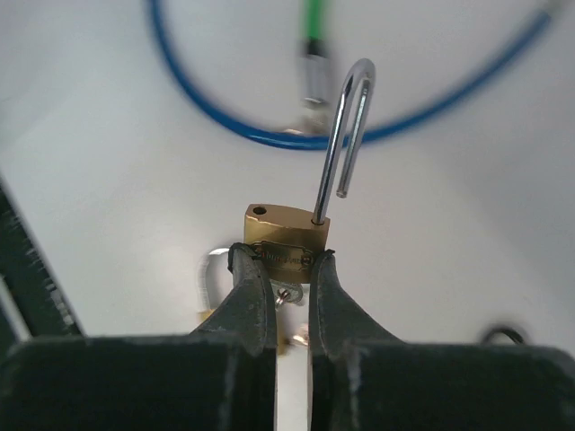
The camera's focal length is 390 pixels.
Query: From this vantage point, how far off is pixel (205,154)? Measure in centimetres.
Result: 35.7 centimetres
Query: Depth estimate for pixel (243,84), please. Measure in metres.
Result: 0.354 metres
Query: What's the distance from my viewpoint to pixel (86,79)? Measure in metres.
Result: 0.401 metres
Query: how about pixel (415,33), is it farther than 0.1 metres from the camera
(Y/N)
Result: Y
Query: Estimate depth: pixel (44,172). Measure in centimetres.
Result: 40.3 centimetres
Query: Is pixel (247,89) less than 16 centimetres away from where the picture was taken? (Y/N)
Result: N
